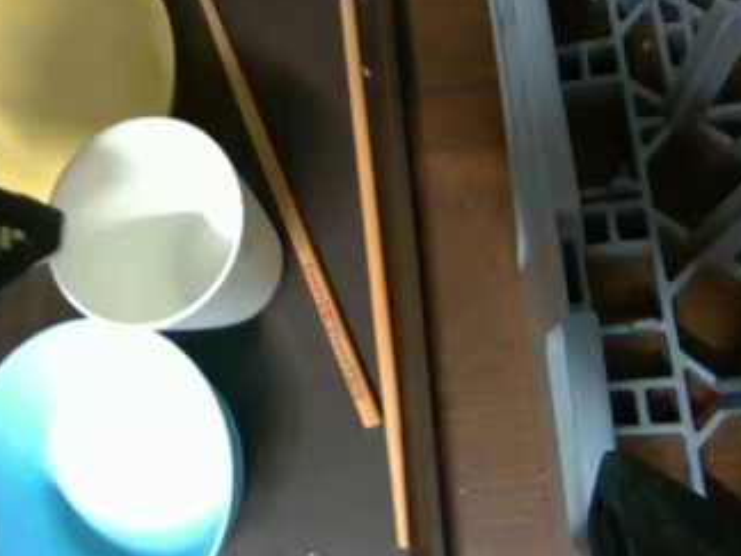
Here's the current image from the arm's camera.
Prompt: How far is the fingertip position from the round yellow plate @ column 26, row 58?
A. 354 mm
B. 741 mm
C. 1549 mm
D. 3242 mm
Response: A.

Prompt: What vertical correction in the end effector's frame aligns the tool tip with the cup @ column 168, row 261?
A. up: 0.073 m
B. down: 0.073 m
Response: B.

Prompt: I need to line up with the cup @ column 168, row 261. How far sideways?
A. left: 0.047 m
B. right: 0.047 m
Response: A.

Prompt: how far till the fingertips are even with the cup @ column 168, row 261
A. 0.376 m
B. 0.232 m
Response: B.

